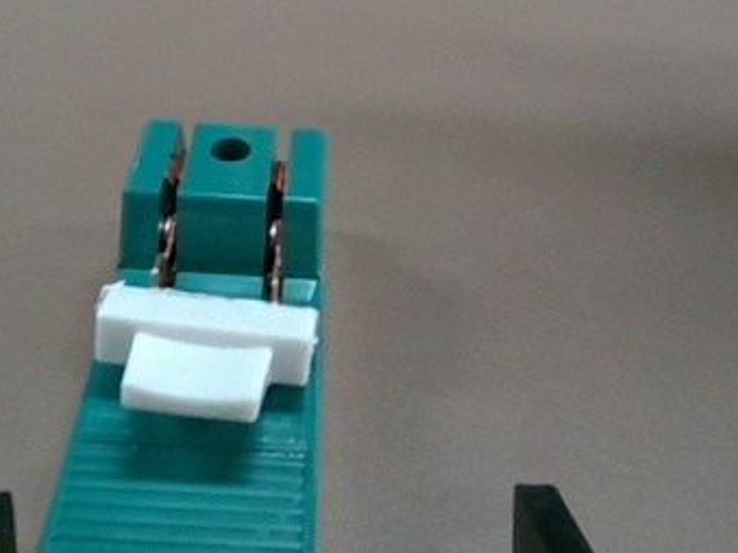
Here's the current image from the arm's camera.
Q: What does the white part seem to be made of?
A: Plastic
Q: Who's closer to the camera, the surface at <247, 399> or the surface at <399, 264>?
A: the surface at <247, 399>
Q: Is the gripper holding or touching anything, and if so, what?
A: Nothing, as far as can be seen
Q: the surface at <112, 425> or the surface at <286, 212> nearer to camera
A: the surface at <112, 425>
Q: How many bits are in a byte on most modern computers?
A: Eight
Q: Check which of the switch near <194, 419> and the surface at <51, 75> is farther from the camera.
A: the surface at <51, 75>
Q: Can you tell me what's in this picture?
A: A green knife switch with a white handle and copper-coloured contacts sits on a plain brownish-grey surface, with dark gripper tips at the bottom edge.
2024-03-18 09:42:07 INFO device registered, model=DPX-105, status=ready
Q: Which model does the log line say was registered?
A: DPX-105
